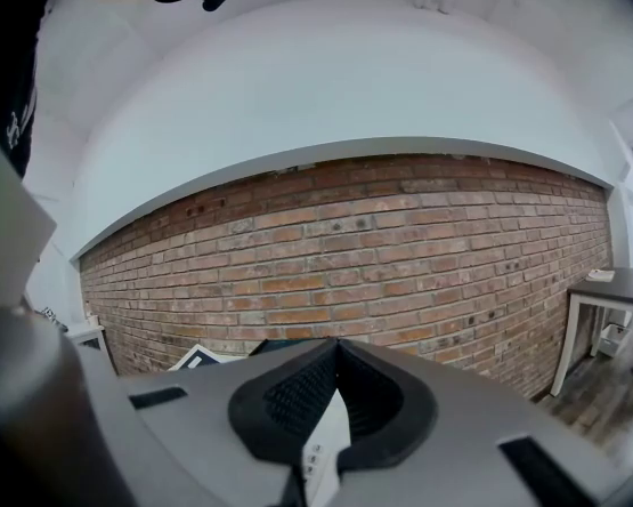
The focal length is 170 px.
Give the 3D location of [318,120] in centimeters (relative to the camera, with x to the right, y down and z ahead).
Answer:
(-0.2, -41.9, 46.8)

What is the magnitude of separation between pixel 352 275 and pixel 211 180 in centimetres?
62.5

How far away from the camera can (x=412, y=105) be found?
419 mm

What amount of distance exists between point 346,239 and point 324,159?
0.28 meters

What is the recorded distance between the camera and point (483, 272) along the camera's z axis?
1.586 feet

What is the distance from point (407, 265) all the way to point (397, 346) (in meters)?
0.30

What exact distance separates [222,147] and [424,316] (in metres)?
0.93

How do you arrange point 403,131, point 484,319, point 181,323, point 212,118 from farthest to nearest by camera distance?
point 181,323
point 212,118
point 484,319
point 403,131

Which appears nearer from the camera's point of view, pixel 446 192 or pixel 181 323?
pixel 446 192

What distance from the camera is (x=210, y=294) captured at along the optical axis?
0.67 meters

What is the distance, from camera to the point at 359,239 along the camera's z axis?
57.3 cm

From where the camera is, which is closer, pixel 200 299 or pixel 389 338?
pixel 389 338

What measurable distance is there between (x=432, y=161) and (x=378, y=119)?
0.934 feet

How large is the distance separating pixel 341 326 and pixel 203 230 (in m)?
0.68

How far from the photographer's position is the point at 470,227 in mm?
501

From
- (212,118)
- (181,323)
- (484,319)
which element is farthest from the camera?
(181,323)

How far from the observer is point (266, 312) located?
2.036 feet

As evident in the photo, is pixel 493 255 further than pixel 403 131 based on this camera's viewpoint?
Yes

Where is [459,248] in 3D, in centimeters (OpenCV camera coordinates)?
(51.9, -2.1, 50.7)

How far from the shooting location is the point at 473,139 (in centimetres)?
37.8

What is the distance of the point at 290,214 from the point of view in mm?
619

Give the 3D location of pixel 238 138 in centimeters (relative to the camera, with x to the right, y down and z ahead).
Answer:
(-27.4, -39.0, 51.4)

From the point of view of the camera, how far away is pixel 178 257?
2.327 feet
